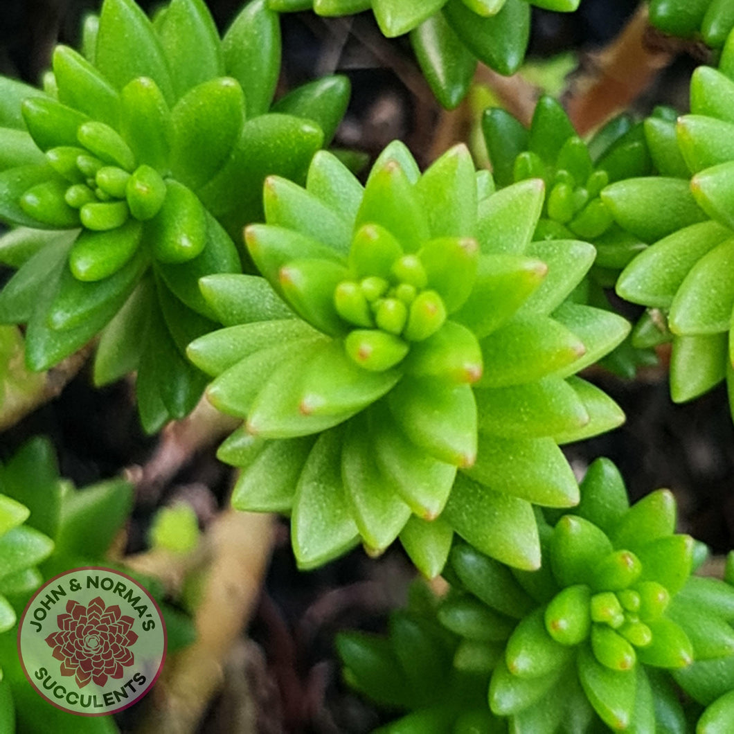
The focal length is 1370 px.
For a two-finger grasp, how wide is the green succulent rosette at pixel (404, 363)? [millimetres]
28 mm
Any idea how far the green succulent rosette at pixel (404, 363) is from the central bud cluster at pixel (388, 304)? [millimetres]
4 mm
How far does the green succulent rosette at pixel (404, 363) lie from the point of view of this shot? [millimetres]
88 mm
